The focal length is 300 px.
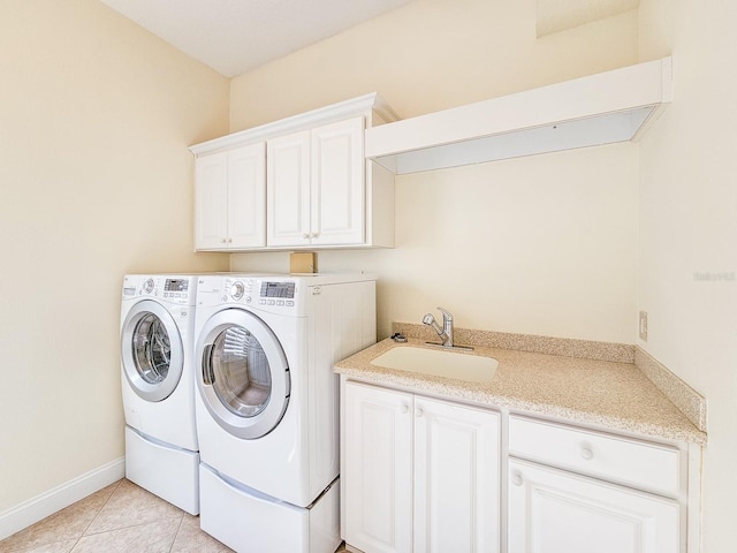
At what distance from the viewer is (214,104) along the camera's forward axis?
8.24ft

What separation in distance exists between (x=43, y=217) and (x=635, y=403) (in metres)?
2.73

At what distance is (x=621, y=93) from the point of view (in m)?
1.05

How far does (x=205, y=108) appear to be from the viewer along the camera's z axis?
7.99 feet

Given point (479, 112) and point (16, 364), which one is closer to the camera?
point (479, 112)

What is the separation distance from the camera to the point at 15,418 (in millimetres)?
1531

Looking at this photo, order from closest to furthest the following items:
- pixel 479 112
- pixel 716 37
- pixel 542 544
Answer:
pixel 716 37 < pixel 542 544 < pixel 479 112

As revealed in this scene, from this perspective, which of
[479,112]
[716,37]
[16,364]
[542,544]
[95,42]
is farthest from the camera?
[95,42]

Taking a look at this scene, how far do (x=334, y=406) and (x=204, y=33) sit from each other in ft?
8.34

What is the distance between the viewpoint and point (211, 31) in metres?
2.05

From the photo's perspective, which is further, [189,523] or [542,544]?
[189,523]

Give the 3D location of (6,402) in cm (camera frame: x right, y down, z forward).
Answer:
(-179, 62, 150)

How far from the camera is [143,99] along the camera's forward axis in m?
2.04

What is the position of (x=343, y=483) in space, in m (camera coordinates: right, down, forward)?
(-0.11, 0.93, 1.36)

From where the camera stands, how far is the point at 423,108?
6.00 feet

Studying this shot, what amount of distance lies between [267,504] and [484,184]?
1867mm

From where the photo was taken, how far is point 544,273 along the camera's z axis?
60.8 inches

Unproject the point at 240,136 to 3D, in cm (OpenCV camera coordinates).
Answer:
(-86, -94, 203)

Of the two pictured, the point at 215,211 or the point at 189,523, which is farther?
the point at 215,211

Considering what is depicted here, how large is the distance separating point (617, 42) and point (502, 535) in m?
2.12

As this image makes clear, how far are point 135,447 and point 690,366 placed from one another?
266cm

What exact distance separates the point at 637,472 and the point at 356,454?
3.17 ft

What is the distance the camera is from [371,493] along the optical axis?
51.2 inches
